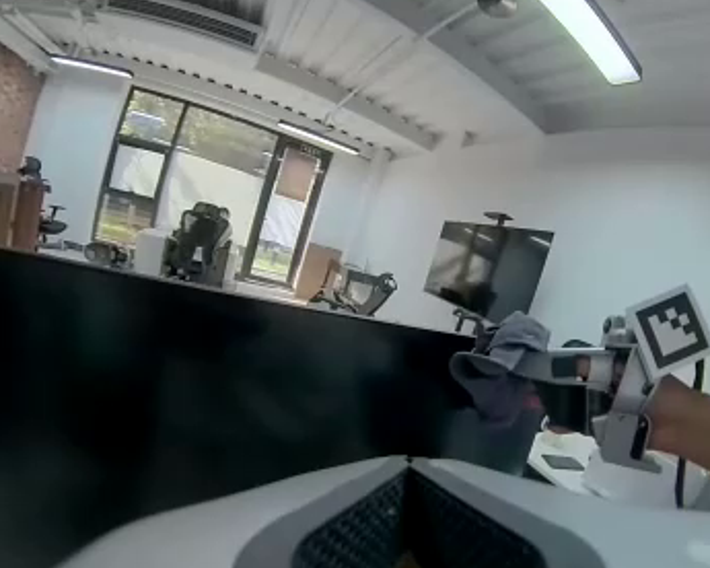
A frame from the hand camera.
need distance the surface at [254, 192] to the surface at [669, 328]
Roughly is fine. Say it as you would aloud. Eighteen feet.
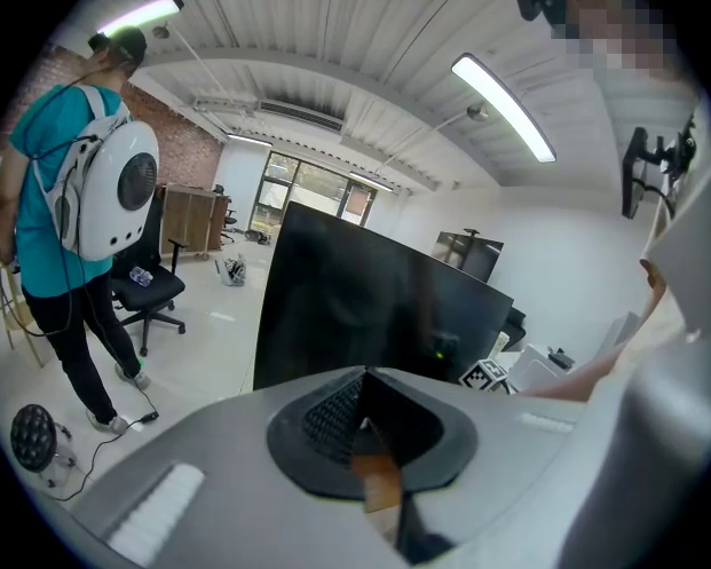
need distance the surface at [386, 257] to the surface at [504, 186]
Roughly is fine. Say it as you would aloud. Ten feet.
